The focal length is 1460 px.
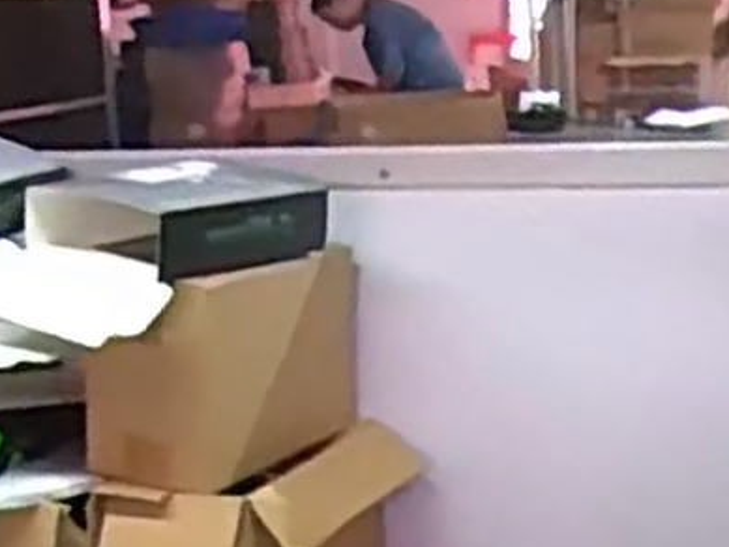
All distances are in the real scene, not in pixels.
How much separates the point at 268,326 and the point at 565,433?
1.192 ft

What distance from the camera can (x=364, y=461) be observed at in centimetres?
123.1

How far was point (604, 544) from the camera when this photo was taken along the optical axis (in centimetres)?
137.3

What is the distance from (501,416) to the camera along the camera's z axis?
54.69 inches

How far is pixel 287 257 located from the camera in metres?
1.21

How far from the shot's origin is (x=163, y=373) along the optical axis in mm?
1159

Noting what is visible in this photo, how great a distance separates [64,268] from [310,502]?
291mm

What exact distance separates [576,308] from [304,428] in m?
0.30

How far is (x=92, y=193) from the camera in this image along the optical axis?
4.005 ft

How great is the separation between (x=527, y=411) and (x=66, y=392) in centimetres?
44.2

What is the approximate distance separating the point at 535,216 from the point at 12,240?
0.47 m

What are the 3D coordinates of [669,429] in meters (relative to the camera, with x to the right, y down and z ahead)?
(0.290, 0.149, 1.377)

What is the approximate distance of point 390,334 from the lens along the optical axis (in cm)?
135.5

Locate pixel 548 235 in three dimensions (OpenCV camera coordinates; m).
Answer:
(0.172, -0.036, 1.375)

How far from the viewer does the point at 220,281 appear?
1139mm

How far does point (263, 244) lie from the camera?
117.3 centimetres

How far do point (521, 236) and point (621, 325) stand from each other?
0.424 feet

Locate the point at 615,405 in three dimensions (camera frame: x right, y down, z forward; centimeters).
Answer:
(24.0, 12.6, 138.8)
